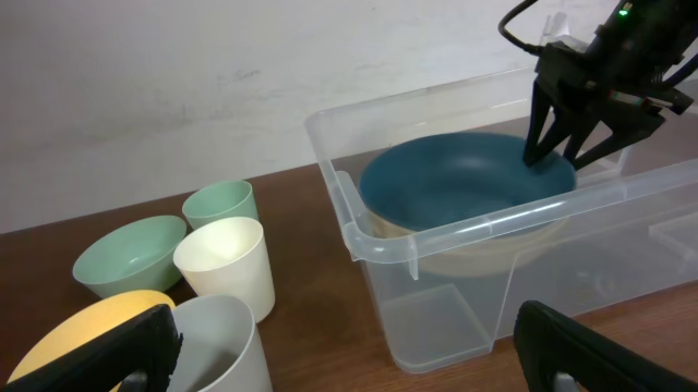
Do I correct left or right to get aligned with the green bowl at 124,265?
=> left
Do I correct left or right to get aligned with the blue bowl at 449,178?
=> right
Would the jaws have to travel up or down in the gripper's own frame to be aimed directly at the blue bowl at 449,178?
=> down
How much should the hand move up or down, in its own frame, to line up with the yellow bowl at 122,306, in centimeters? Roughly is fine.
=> down by 16 cm
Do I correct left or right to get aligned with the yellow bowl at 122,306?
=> left
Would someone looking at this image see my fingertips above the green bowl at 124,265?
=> no
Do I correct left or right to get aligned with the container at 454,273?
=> right
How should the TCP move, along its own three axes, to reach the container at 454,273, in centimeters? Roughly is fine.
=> right by 6 cm, down by 6 cm, forward by 10 cm
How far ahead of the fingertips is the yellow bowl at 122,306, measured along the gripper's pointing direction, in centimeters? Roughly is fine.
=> roughly 17 cm
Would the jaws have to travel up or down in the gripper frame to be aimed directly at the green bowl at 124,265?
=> down
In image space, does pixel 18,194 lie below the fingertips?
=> no
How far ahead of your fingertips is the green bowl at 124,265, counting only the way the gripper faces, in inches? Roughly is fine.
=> roughly 11 in
